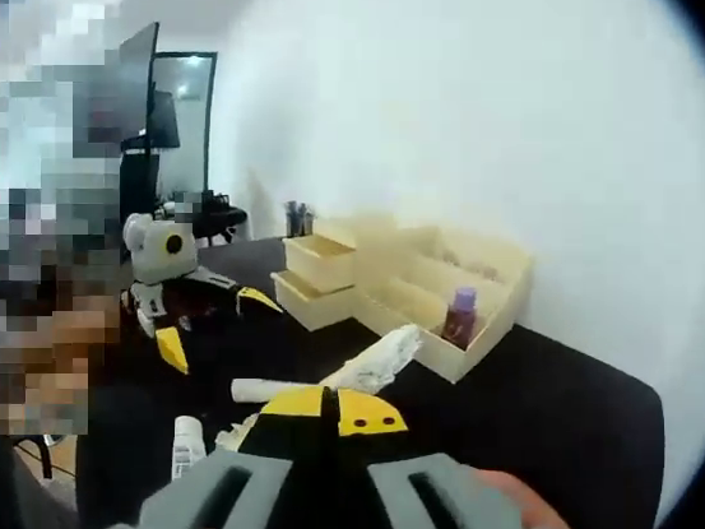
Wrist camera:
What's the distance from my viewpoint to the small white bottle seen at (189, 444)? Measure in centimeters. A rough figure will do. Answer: 17 cm
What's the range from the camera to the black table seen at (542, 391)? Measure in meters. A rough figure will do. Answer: 0.27 m
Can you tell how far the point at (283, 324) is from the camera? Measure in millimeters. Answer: 423 mm
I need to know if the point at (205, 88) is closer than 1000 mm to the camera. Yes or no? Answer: no
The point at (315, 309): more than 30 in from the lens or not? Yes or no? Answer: no
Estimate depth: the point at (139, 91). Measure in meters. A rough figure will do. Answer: 0.44 m
